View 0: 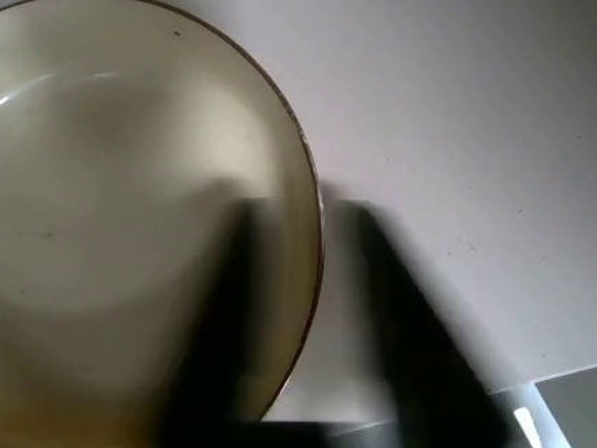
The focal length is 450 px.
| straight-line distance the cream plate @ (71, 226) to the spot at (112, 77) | 51 millimeters |
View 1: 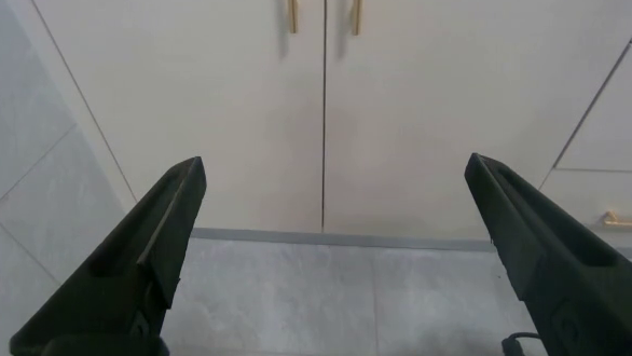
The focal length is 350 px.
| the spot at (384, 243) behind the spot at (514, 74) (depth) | 355 millimeters |
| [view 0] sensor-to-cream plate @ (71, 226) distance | 144 millimeters |
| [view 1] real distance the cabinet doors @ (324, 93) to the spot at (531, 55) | 277 millimeters |
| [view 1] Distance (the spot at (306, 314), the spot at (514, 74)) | 575 millimeters |
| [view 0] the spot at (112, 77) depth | 145 millimeters |
